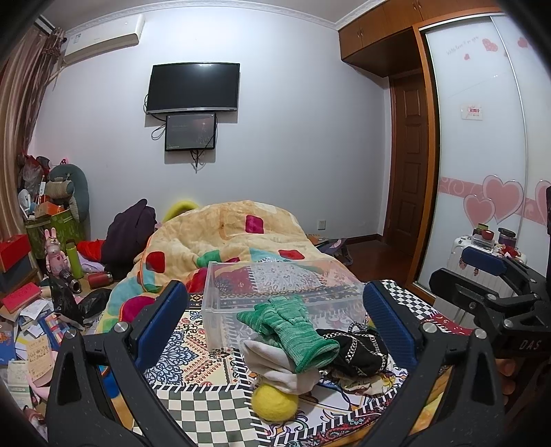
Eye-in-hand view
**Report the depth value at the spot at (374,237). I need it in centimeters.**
~241.0 centimeters

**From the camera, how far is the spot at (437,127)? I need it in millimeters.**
~965 millimeters

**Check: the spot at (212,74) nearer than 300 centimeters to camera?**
Yep

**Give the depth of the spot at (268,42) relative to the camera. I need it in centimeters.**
~142.3 centimeters

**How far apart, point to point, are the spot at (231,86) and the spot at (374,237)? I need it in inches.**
~88.4 inches

